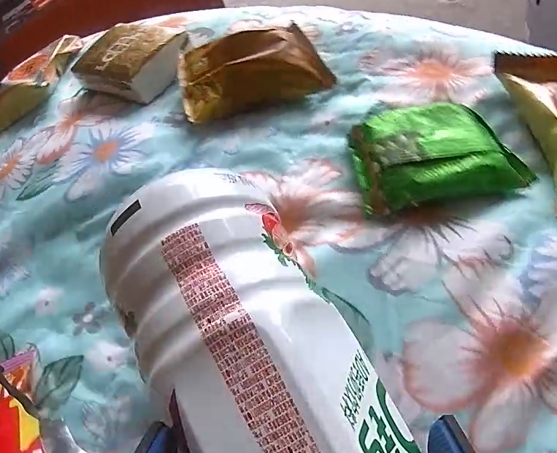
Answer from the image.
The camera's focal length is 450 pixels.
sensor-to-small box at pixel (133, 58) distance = 10in
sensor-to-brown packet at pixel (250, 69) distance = 9in
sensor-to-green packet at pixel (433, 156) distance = 7in
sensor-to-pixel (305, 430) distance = 4in
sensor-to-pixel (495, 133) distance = 8in
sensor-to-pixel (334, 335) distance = 5in
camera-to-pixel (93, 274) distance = 8in
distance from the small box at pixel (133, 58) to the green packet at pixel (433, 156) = 8in
